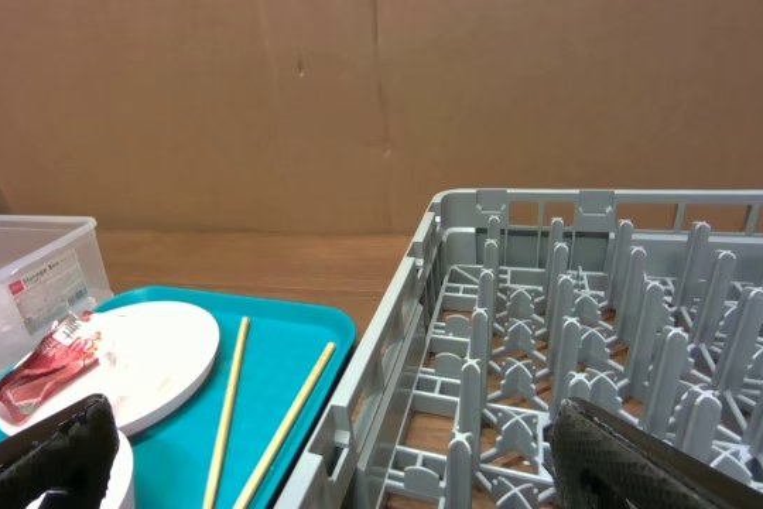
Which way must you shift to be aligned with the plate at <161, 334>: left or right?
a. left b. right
a. left
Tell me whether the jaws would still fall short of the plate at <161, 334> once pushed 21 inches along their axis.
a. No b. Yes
a. No
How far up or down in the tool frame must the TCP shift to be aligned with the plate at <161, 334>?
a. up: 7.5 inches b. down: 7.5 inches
b. down: 7.5 inches
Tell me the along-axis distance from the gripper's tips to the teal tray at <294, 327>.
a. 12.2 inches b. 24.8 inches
a. 12.2 inches
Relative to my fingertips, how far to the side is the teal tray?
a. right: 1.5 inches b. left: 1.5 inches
b. left: 1.5 inches
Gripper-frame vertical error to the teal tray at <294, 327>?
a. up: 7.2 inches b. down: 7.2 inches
b. down: 7.2 inches
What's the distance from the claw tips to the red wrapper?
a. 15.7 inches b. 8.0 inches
a. 15.7 inches
